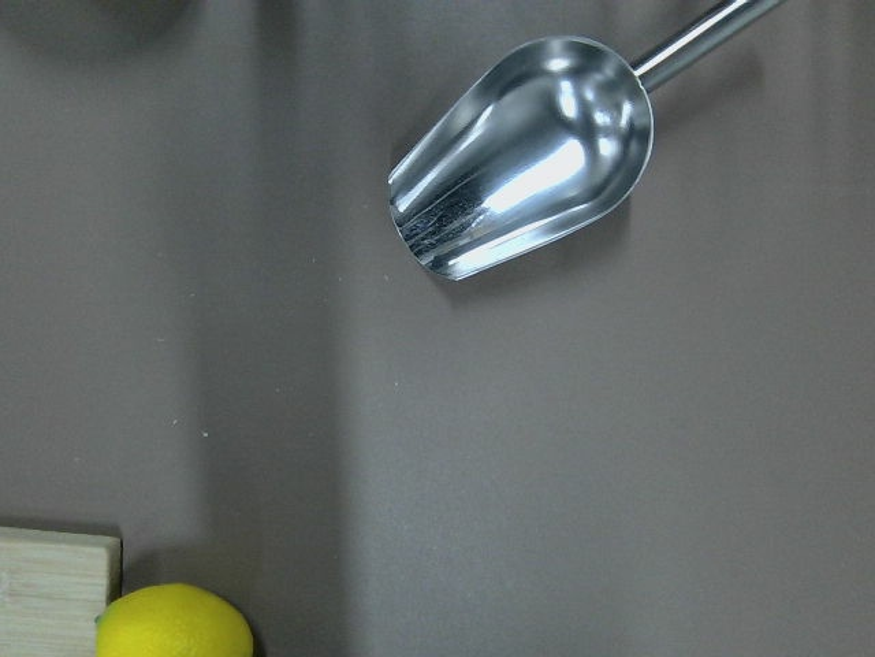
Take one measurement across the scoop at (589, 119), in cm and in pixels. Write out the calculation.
Physical size ~ 9.2 cm
Endpoints: (518, 48), (643, 173)
Size in pixels = sqrt((643 - 518)**2 + (173 - 48)**2) = 177 px
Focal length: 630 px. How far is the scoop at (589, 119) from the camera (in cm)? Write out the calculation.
Depth = focal length * physical size / size in pixels = 630 * 9.2 / 177 = 32.7 cm
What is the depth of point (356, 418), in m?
0.377
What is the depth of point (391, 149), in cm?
36.8
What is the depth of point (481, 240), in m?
0.353
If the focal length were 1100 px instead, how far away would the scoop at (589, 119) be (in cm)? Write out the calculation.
Depth = focal length * physical size / size in pixels = 1100 * 9.2 / 177 = 57.2 cm
